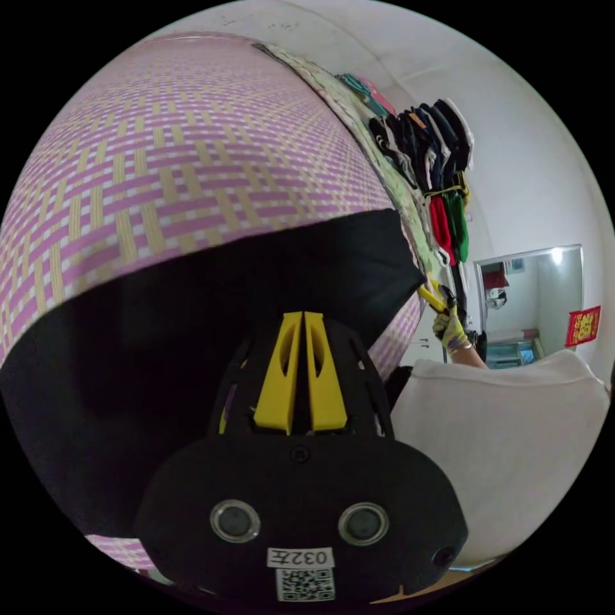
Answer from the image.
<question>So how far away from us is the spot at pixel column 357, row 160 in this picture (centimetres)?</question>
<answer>52.4 centimetres</answer>
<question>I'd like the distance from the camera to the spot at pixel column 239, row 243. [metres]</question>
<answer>0.205 metres</answer>
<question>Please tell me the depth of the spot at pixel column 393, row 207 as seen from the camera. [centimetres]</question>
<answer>63.5 centimetres</answer>
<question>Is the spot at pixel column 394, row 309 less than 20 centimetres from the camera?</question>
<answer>No</answer>
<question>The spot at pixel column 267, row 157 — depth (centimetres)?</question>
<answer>25.3 centimetres</answer>
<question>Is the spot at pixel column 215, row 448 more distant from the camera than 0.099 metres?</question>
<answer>No</answer>
